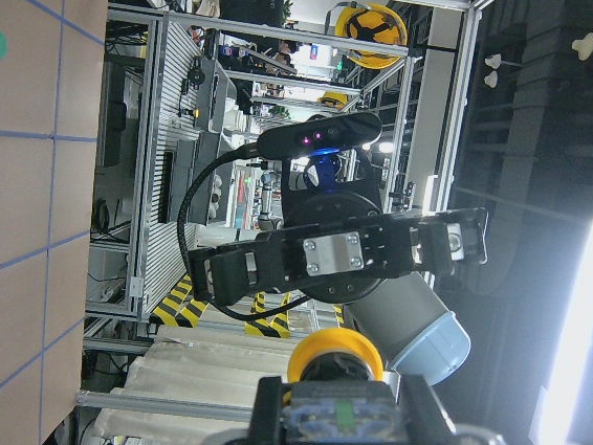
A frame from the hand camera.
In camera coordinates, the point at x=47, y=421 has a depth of 1.173 m.
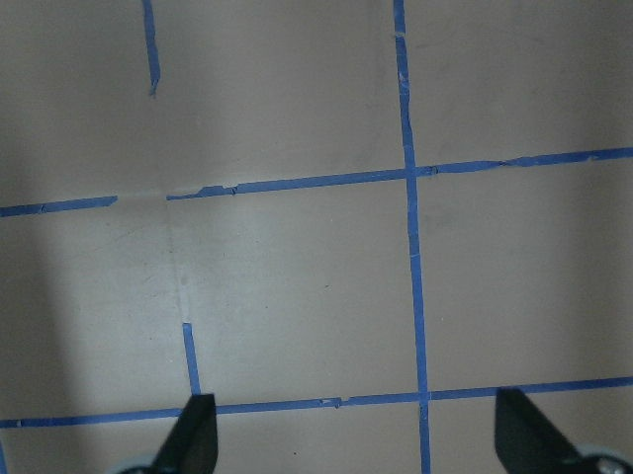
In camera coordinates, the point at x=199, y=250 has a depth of 0.484 m.
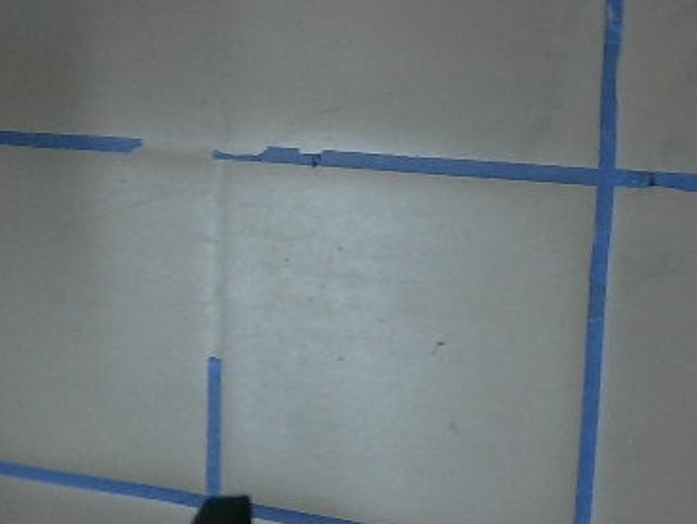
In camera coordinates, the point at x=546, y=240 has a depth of 0.515 m.
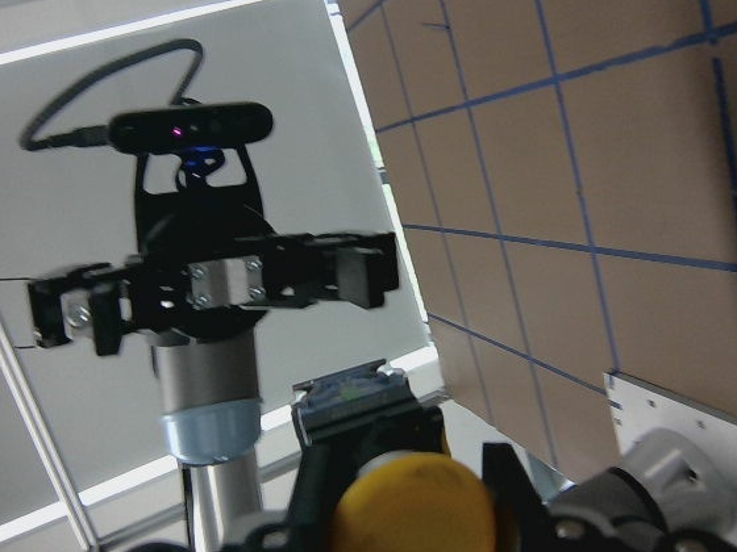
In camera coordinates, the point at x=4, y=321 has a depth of 1.292 m.
